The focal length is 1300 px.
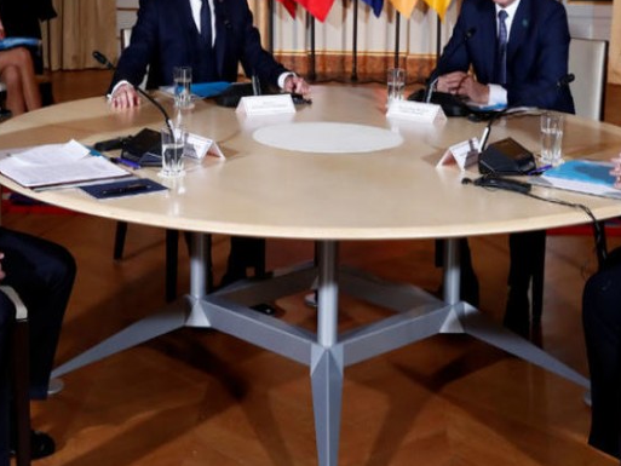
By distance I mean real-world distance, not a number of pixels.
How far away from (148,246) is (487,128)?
1957mm

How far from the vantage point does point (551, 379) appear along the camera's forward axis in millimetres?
3687

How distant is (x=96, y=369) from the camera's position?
147 inches

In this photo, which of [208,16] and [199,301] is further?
[208,16]

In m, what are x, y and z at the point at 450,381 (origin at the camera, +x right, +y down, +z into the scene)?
(0.39, 0.42, 3.66)

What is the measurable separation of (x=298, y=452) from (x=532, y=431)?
61 cm

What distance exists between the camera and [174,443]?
324cm

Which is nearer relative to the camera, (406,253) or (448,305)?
(448,305)

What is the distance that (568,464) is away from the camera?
315 cm

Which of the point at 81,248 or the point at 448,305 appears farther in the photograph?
the point at 81,248

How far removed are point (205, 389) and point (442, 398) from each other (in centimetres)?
65

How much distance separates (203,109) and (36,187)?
3.56ft

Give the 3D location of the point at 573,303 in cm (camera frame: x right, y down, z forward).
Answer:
(88, 23, 434)

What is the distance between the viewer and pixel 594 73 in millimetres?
4318

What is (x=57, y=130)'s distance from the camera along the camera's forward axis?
3.56 metres

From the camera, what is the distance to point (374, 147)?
11.1 feet

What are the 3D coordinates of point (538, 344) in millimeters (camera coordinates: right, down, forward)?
(693, 339, 3974)

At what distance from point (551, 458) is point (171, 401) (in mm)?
1017

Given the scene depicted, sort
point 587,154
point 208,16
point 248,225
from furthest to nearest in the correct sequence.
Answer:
point 208,16, point 587,154, point 248,225

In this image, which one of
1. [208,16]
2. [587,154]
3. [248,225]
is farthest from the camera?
[208,16]

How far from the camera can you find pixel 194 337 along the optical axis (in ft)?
13.1

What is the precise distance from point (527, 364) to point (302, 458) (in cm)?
91

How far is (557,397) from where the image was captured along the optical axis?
3551 mm
